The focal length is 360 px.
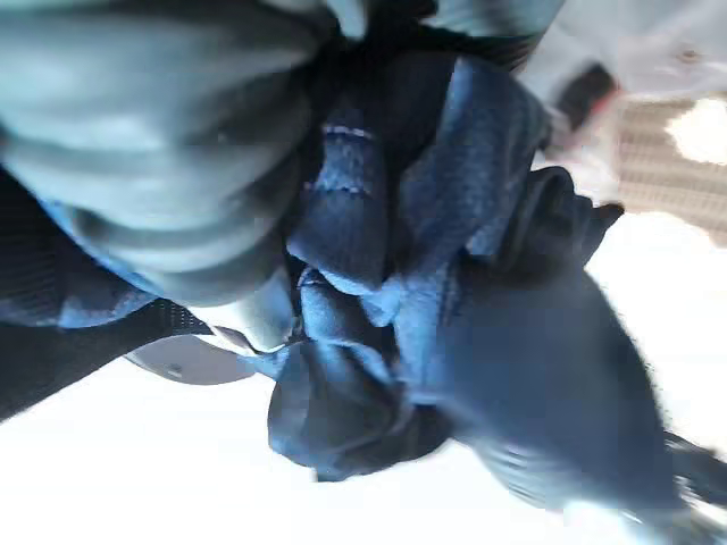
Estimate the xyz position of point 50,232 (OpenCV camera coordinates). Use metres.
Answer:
(-0.065, -0.013, 0.079)

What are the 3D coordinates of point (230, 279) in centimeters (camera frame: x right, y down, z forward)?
(-2.4, -0.2, 7.5)

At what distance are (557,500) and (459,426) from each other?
0.183 feet

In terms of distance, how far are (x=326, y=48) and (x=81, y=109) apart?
38 millimetres

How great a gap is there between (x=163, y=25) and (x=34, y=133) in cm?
2.5

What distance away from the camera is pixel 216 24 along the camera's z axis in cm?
4.2

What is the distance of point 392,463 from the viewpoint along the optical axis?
114 millimetres

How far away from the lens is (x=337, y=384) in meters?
0.102

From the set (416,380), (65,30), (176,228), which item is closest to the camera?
(65,30)

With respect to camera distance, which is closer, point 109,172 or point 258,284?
point 109,172

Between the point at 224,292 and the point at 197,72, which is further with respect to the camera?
the point at 224,292

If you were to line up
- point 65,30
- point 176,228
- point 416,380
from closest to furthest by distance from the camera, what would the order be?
point 65,30
point 176,228
point 416,380

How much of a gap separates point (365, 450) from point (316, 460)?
0.60 inches

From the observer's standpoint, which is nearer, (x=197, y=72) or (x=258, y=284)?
(x=197, y=72)

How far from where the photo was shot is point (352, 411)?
0.104 metres

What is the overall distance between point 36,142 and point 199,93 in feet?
0.081

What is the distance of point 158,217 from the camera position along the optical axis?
60 millimetres

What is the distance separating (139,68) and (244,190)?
0.024 metres

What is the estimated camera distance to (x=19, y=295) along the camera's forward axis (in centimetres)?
7.7

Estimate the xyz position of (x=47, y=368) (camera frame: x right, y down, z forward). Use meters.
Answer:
(-0.090, 0.024, 0.108)

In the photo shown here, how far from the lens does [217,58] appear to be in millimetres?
45

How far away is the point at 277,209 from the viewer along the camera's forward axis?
0.232 feet

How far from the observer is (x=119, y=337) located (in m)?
0.115
